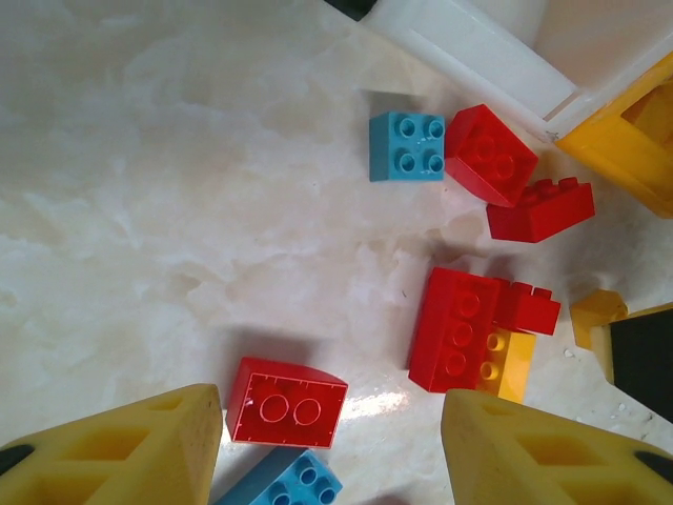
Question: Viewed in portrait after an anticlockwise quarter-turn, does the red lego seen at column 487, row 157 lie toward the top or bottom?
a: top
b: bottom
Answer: a

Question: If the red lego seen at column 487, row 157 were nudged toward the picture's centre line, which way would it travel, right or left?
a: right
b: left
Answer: b

